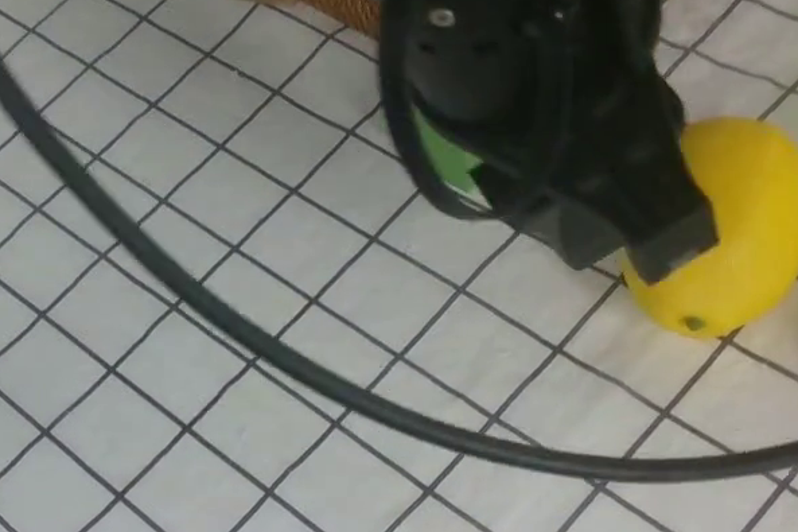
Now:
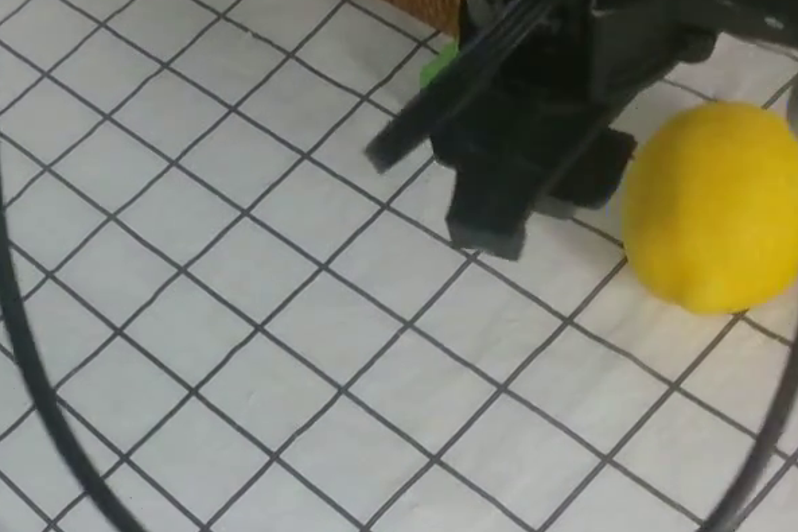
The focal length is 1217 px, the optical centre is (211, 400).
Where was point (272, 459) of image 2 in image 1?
[267, 495]
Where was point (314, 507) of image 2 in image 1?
out of view
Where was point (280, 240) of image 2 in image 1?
[270, 275]
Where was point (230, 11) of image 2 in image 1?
[216, 50]
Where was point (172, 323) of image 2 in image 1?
[165, 361]
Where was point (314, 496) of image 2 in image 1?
[309, 530]
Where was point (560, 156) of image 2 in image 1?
moved
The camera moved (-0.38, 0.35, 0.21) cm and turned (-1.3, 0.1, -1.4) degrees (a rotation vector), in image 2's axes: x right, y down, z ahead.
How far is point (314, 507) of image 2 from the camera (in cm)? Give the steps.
Match in image 1: out of view, so can't triangulate
Estimated depth ≈ 47.1 cm
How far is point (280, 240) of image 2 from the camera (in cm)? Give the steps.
Match in image 1: (270, 275)
Lens distortion: small
Without the rotation = (270, 275) rotated by (1.3, -0.1, 1.4) degrees = (271, 248)
Disparity in x = 271 - 280 = -9 px, too small to triangulate
Estimated depth ≈ 53.7 cm
